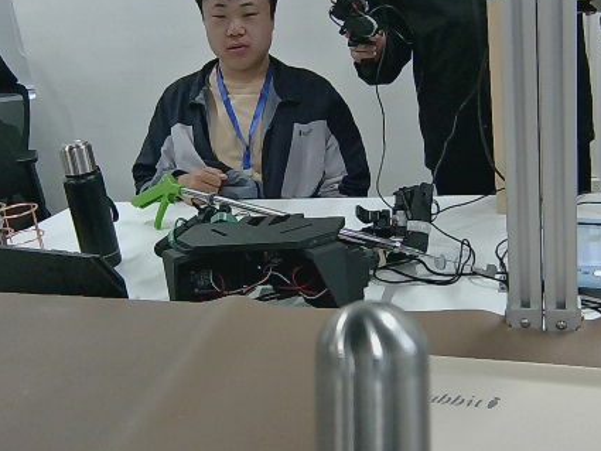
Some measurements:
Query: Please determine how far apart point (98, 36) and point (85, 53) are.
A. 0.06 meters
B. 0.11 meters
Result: B
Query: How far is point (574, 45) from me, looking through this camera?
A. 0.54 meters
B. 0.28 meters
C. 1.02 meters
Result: A
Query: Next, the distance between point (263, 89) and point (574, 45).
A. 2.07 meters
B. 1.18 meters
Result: B
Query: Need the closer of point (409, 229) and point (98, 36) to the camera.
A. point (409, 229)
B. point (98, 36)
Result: A
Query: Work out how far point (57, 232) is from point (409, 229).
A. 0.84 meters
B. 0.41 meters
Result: A
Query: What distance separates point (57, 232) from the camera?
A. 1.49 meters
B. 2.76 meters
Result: A
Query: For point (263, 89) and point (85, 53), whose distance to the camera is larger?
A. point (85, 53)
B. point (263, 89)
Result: A
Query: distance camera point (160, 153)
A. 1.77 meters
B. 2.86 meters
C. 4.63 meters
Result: A
